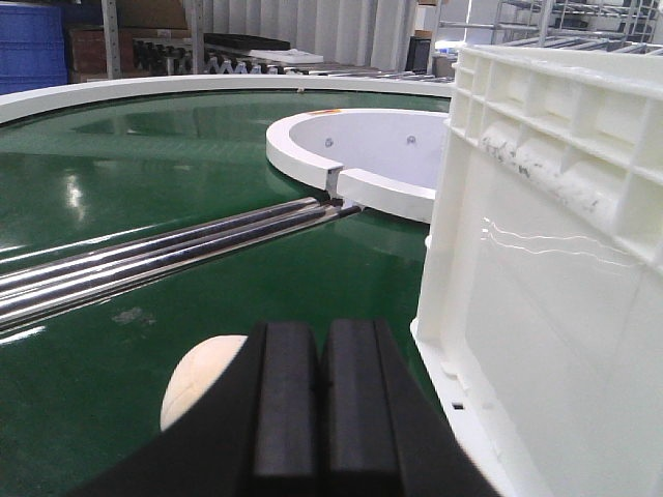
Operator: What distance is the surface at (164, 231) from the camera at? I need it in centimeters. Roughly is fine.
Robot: The surface at (164, 231) sits 57 cm from the camera.
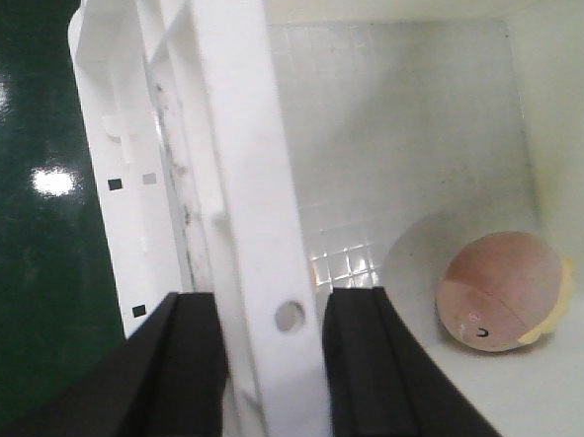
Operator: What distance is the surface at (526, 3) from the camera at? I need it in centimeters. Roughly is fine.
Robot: The surface at (526, 3) sits 40 cm from the camera.
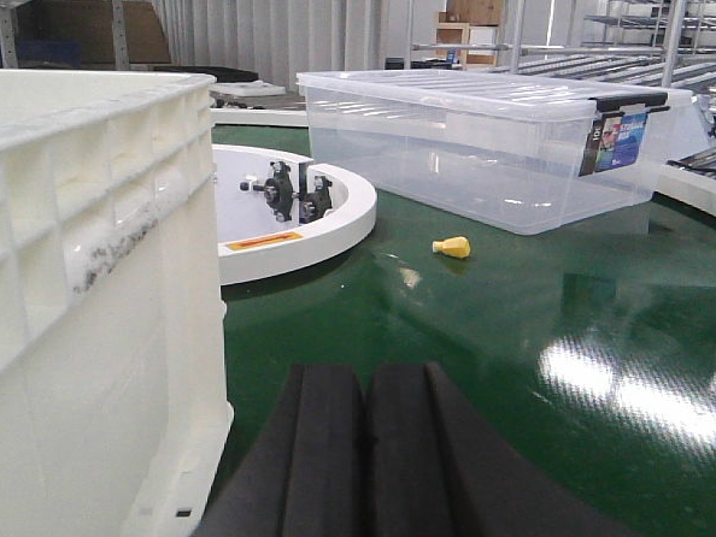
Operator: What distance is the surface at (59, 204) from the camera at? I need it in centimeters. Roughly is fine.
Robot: The surface at (59, 204) sits 18 cm from the camera.
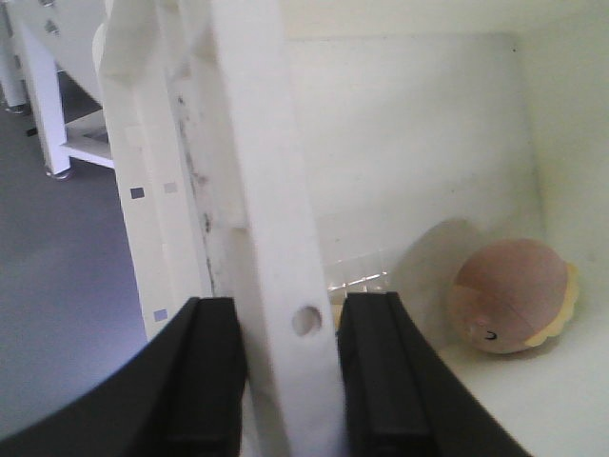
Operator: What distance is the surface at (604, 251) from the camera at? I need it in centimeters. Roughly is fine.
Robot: The surface at (604, 251) sits 38 cm from the camera.
